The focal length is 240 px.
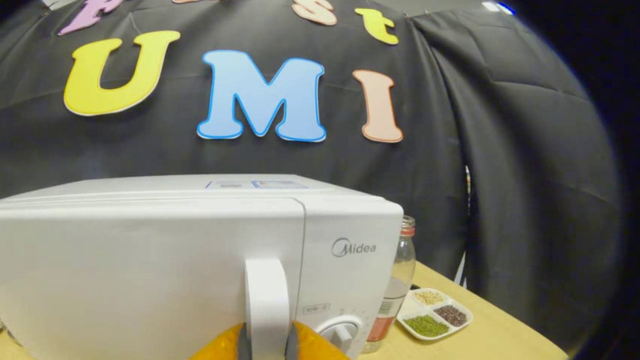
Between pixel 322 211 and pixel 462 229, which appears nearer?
pixel 322 211

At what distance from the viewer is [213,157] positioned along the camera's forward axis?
560 mm

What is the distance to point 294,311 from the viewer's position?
0.448ft

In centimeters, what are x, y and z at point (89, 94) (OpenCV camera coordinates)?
(-57.3, -30.9, 37.7)

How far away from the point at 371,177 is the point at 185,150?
0.563 metres

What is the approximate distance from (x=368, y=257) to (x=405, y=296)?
18.0cm

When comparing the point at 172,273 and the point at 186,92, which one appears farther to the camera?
the point at 186,92

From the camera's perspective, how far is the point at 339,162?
0.732 meters

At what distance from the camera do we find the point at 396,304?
264mm

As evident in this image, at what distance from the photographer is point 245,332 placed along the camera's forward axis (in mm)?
102

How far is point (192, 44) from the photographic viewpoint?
53.4 cm

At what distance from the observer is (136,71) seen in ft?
1.484

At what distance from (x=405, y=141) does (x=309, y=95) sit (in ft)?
1.284

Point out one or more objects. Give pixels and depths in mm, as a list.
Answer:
- microwave oven (174,274): 108 mm
- control knob (339,333): 143 mm
- door handle (266,302): 101 mm

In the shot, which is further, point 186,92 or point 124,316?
point 186,92

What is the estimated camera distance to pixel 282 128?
0.647m

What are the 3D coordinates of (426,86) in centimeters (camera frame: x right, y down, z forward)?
(48.4, -47.4, 90.6)

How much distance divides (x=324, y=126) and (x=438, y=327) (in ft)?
2.120
